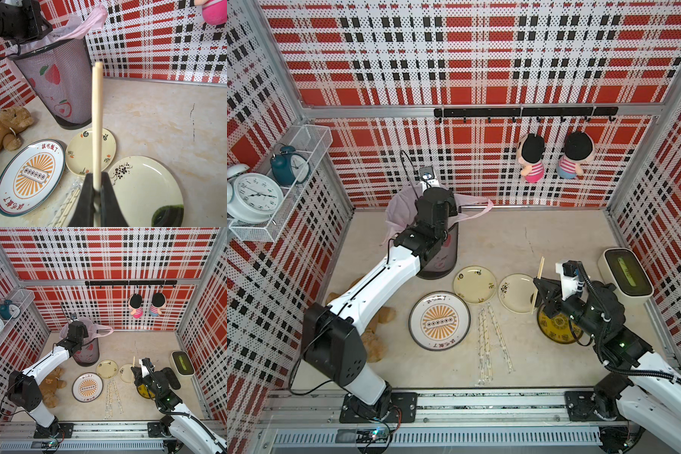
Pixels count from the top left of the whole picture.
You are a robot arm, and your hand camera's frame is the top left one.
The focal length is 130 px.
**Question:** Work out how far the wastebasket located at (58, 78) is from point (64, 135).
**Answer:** 20.6 centimetres.

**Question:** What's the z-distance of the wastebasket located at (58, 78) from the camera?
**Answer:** 32.5 centimetres.

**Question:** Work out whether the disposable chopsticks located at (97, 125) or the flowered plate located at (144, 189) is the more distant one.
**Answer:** The flowered plate.

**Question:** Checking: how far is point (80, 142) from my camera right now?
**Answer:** 40.3 centimetres.

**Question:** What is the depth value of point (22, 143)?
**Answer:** 44.7 centimetres.

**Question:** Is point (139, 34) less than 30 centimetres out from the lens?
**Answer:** No.

